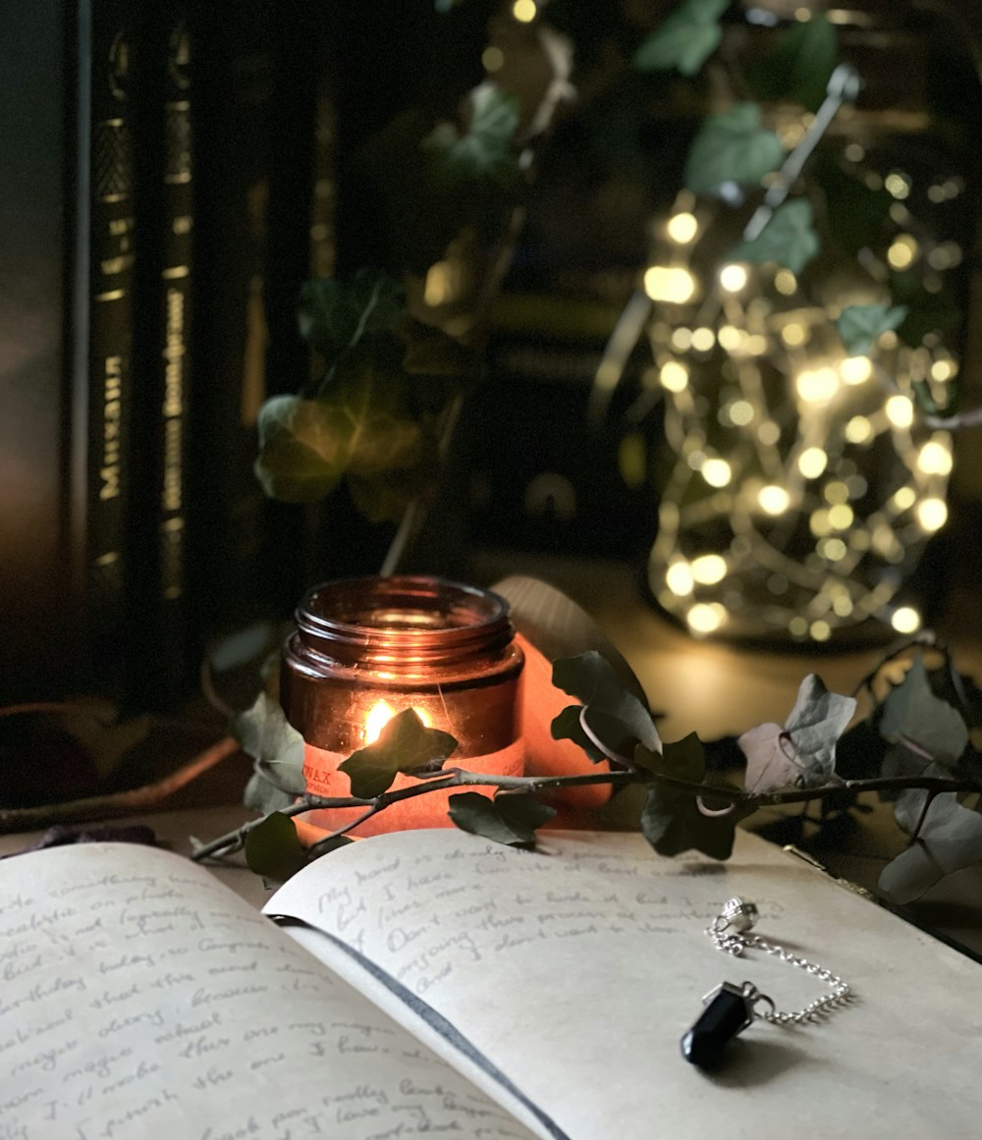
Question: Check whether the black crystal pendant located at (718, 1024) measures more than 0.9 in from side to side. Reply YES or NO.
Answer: NO

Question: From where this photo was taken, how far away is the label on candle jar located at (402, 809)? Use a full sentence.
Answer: The distance between the lens and the label on candle jar located at (402, 809) is 24.7 in.

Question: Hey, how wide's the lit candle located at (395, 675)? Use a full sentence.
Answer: The lit candle located at (395, 675) is approximately 2.7 in in width.

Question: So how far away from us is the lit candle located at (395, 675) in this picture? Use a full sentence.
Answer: The camera is separated from the lit candle located at (395, 675) by 24.6 in.

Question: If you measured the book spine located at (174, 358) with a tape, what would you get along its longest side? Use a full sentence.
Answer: The maximum extent of the book spine located at (174, 358) is roughly 8.8 in.

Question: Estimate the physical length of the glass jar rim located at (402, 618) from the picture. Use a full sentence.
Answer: The real-world length of the glass jar rim located at (402, 618) comes to approximately 2.5 in.

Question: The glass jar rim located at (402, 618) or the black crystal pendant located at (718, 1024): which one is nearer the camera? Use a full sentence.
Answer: Looking at the glass jar rim located at (402, 618) and the black crystal pendant located at (718, 1024), what sits nearer the lens is the black crystal pendant.

